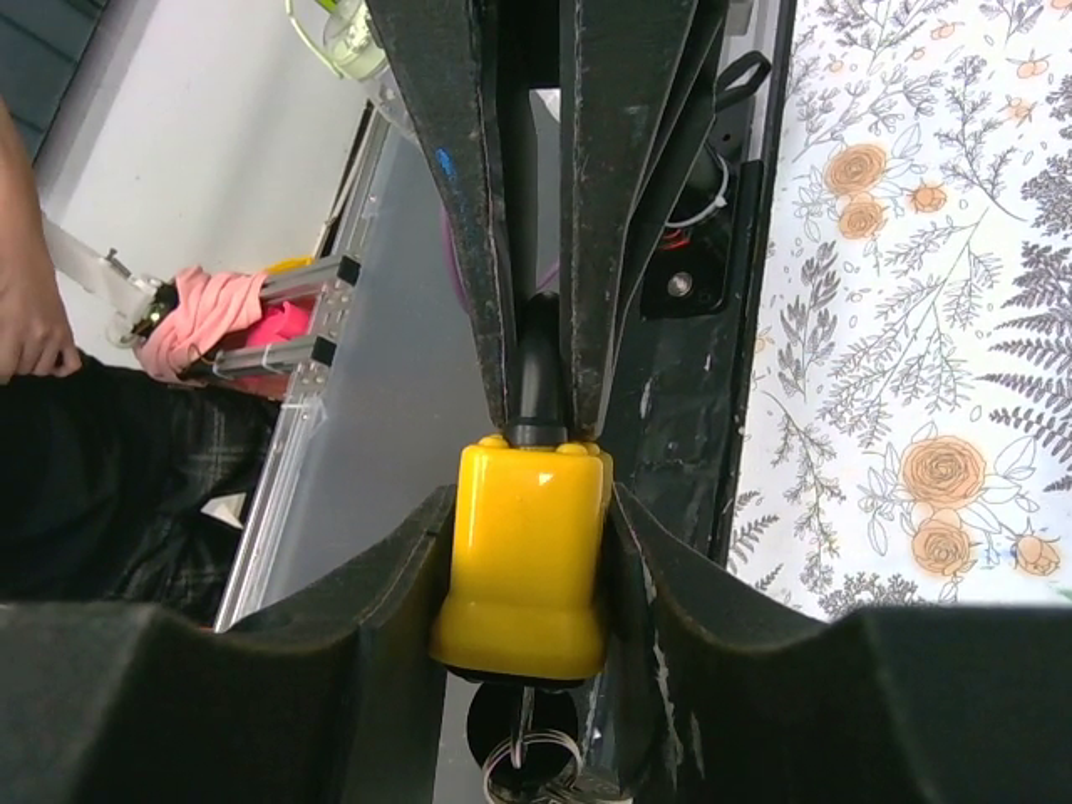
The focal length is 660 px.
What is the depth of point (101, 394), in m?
0.92
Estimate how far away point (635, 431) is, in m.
0.48
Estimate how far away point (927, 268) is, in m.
0.39
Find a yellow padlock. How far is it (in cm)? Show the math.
Pixel: (520, 615)
Edges: (515, 676), (539, 449)
Apparent size = sqrt((539 - 515)^2 + (676 - 449)^2) = 228 px
Real size: about 3.5 cm
Distance = focal length * real size / apparent size = 660 * 3.5 / 228 = 10.1 cm
